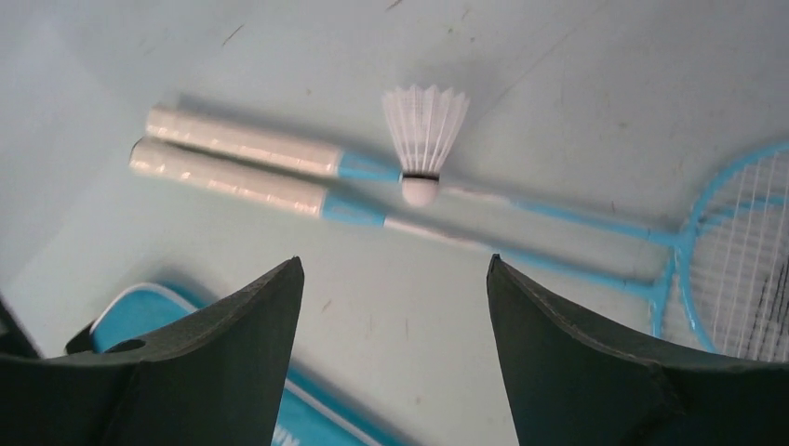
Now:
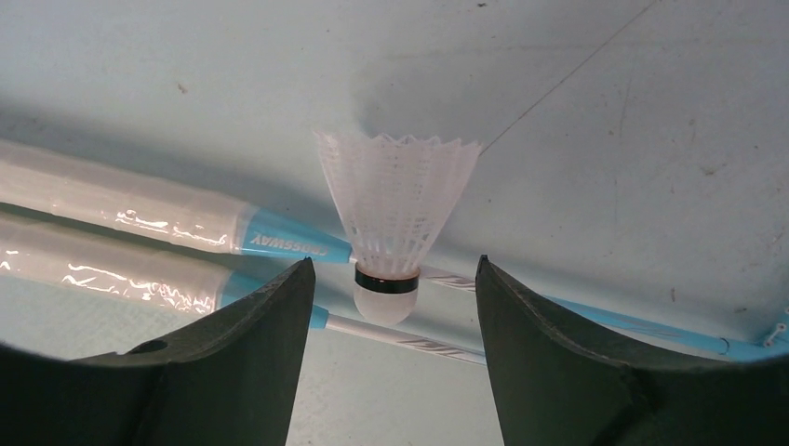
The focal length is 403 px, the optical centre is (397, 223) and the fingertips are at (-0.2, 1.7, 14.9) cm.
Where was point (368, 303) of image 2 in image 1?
[410, 184]
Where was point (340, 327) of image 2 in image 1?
[393, 223]
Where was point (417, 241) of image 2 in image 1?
[436, 146]
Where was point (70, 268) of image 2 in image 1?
[243, 186]
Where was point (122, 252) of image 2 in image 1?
[271, 177]
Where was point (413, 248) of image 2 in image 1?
[434, 150]
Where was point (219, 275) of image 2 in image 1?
[322, 191]
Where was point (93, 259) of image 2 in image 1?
[255, 181]
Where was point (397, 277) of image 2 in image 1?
[426, 173]
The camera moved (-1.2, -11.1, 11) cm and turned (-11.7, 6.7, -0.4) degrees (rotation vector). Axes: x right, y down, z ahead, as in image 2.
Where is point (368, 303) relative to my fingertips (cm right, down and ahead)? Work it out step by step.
In image 1: (410, 184)
Lens distortion: small
With the camera's turn undone = (410, 184) rotated by (11.7, -6.7, 0.4) degrees = (363, 98)
Disparity in y = 98 - 303 = -205 px
Pixels from centre = 98 - 223 = -125 px
Depth = (focal length * move down - pixels from centre * move ahead) / disparity = (403 * (-11.1) - (-125) * 11) / (-205) = (-4473.3 - (-1375)) / (-205) = -3098.3 / (-205) = 15.1 cm
Right of the camera = (x - centre x) * depth / focal length = (368 - 397) * 15.1 / 403 = -1.1 cm
Down from the camera = (y - centre y) * depth / focal length = (303 - 223) * 15.1 / 403 = 3.0 cm
Offset = (right, down, depth) - fingertips = (-1.1, 3.0, 15.1) - (-0.2, 1.7, 14.9) = (-0.9, 1.3, 0.2) cm
Between the fingers? yes
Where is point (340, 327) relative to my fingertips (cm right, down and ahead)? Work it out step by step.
In image 1: (393, 223)
Lens distortion: small
With the camera's turn undone = (393, 223) rotated by (11.7, -6.7, 0.4) degrees = (345, 139)
Disparity in y = 139 - 327 = -188 px
Pixels from centre = 139 - 223 = -84 px
Depth = (focal length * move down - pixels from centre * move ahead) / disparity = (403 * (-11.1) - (-84) * 11) / (-188) = (-4473.3 - (-924)) / (-188) = -3549.3 / (-188) = 18.9 cm
Right of the camera = (x - centre x) * depth / focal length = (340 - 397) * 18.9 / 403 = -2.7 cm
Down from the camera = (y - centre y) * depth / focal length = (327 - 223) * 18.9 / 403 = 4.9 cm
Offset = (right, down, depth) - fingertips = (-2.7, 4.9, 18.9) - (-0.2, 1.7, 14.9) = (-2.5, 3.2, 4.0) cm
Between the fingers? no
